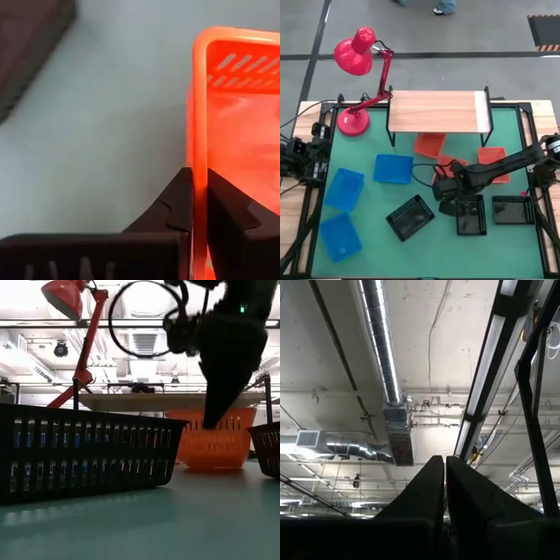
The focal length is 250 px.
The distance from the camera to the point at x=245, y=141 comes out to 15.7 cm.
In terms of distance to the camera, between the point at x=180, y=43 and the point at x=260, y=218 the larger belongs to the point at x=180, y=43.
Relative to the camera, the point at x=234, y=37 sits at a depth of 9.0 cm.
